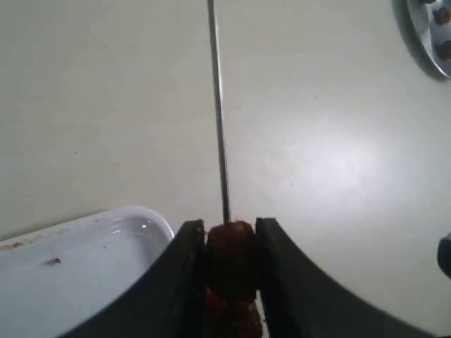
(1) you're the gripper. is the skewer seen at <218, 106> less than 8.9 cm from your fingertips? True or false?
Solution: false
